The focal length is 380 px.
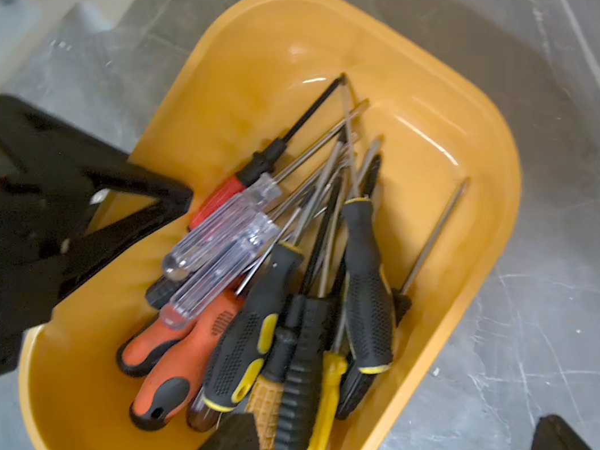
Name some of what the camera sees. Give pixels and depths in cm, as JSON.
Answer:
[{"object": "handles", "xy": [260, 312], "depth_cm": 21.4}]

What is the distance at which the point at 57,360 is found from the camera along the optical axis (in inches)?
9.06

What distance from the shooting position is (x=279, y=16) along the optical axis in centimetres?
19.7

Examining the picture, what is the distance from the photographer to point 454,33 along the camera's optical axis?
21.6 centimetres

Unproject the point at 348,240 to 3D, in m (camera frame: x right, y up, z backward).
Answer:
(0.029, -0.008, -0.217)

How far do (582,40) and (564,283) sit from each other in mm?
132

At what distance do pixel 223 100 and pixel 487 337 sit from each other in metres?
0.196

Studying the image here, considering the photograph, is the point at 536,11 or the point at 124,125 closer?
the point at 536,11

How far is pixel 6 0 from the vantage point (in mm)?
126

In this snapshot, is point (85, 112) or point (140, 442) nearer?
point (140, 442)

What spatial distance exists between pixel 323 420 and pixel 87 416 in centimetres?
12.4

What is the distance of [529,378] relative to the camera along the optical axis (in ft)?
0.647

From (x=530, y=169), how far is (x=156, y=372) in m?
0.236

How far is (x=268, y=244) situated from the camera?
0.235 m

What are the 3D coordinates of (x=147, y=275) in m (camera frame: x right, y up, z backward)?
(-0.088, -0.028, -0.256)

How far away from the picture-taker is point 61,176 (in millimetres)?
144

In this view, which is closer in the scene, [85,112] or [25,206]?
[25,206]

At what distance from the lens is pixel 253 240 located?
0.236 metres
